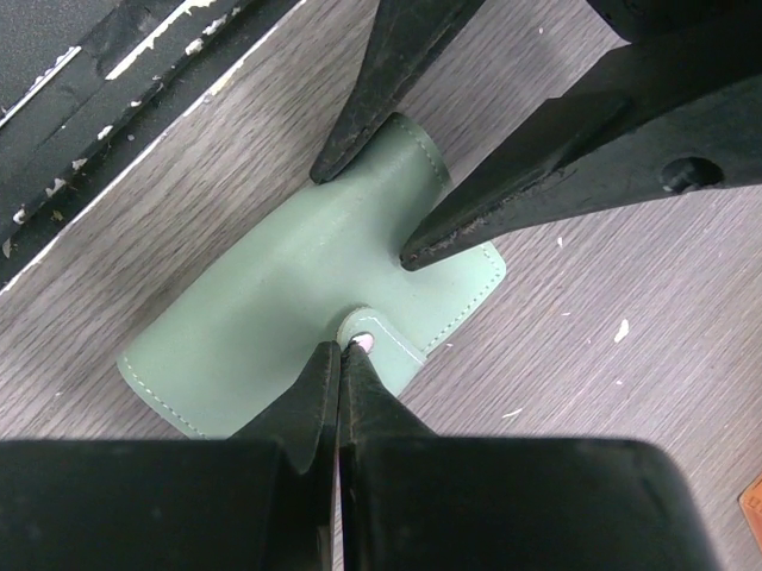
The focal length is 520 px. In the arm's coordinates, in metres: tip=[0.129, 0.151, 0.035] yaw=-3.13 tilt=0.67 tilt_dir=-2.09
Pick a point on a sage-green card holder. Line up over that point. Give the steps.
Sage-green card holder: pixel (306, 286)
Going straight down, the gripper lands at: (306, 321)
Error right in the image: about -0.008 m
Error up in the image: about 0.021 m
Image right, in the arm's axes = (cos(yaw), sin(yaw)) = (cos(-3.13), sin(-3.13)) = (-1.000, -0.012)
Image up, in the arm's axes = (-sin(yaw), cos(yaw)) = (0.012, -1.000)
Move = error right * image right + error up * image up = -0.008 * (-1.000, -0.012) + 0.021 * (0.012, -1.000) = (0.008, -0.021) m
Target = tip + move = (0.129, 0.151) + (0.008, -0.021) = (0.137, 0.130) m
Length of the move = sqrt(0.008^2 + (-0.021)^2) = 0.022 m
Lined up already (within 0.02 m)? 0.022 >= 0.02, so no
